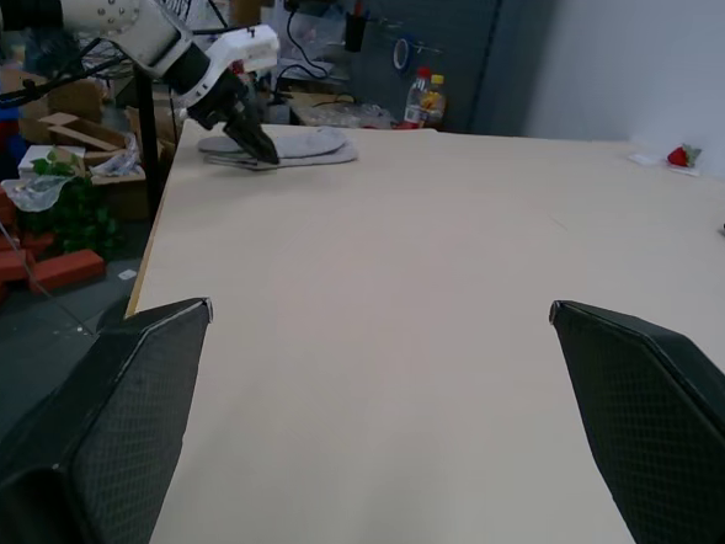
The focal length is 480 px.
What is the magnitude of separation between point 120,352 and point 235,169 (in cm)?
52.3

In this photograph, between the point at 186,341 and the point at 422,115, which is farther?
the point at 422,115

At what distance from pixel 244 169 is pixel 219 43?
0.457ft

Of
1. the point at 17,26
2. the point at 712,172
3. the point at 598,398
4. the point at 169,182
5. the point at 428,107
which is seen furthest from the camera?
the point at 428,107

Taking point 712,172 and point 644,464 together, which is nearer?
point 644,464

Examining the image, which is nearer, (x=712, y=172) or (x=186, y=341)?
(x=186, y=341)

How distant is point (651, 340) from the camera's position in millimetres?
72

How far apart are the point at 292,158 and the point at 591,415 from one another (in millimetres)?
525

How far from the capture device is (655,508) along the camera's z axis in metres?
0.069

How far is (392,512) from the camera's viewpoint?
0.613 ft

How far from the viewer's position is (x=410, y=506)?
19.0 cm

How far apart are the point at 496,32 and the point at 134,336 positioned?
1.204 metres

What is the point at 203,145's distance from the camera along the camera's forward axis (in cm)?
58.6

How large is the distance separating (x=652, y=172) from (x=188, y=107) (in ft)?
2.231

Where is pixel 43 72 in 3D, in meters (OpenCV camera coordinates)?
(-0.259, -0.162, 0.383)

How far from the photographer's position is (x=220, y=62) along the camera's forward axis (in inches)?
18.21

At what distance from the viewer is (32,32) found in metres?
0.368

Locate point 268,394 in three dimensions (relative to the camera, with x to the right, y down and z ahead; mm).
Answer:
(-47, 61, 241)

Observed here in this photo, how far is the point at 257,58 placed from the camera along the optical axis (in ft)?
1.617

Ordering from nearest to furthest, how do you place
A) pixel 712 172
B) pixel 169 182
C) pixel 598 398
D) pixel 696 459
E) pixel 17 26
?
pixel 696 459 < pixel 598 398 < pixel 17 26 < pixel 169 182 < pixel 712 172

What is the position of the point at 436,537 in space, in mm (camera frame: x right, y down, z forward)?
(27, 99, 178)

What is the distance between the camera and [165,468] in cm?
7.6

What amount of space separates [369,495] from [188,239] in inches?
10.76
